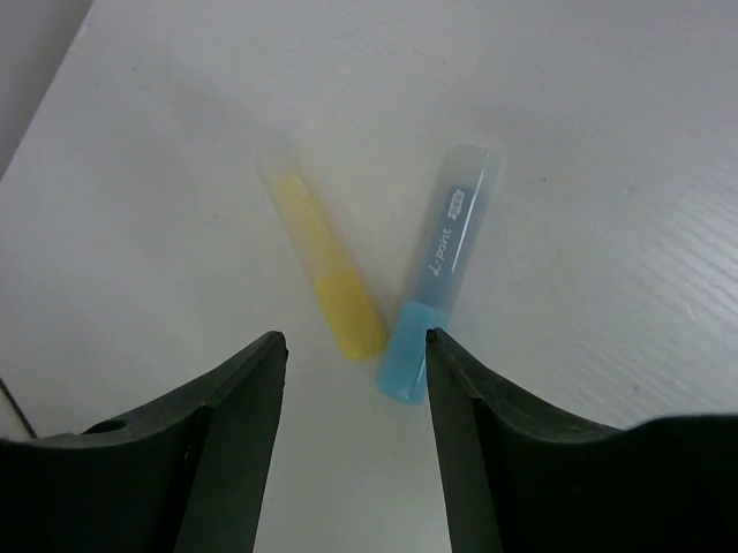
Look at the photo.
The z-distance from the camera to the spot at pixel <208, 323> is 10.3 inches.
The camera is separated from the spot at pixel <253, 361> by 4.4 inches.
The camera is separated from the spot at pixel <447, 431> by 4.0 inches.
